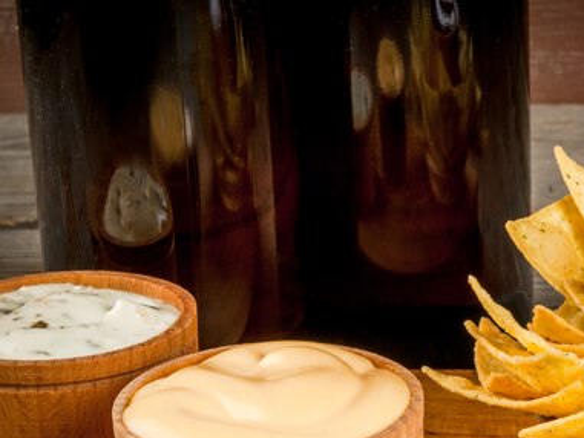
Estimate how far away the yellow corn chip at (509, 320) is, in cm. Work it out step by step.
Edges: (468, 276), (553, 351)
True size ~ 2.8 cm
Apparent size = sqrt((553 - 468)**2 + (351 - 276)**2) = 113 px
Focal length ~ 2510 px
Distance from the camera = focal length * true size / apparent size = 2510 * 2.8 / 113 = 62.2 cm
